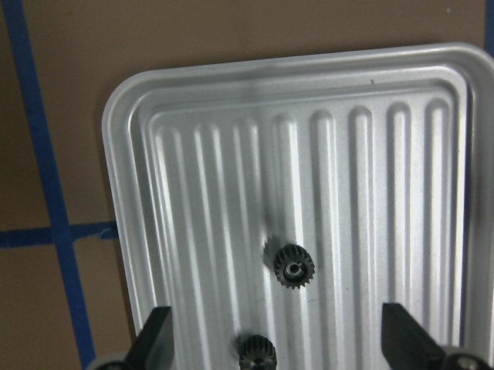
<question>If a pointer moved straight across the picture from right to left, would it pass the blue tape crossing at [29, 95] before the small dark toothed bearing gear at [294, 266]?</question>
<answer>no</answer>
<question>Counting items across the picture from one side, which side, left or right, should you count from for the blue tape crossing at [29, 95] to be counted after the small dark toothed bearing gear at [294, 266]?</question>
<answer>right</answer>
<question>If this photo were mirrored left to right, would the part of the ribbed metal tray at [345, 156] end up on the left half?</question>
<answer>yes</answer>
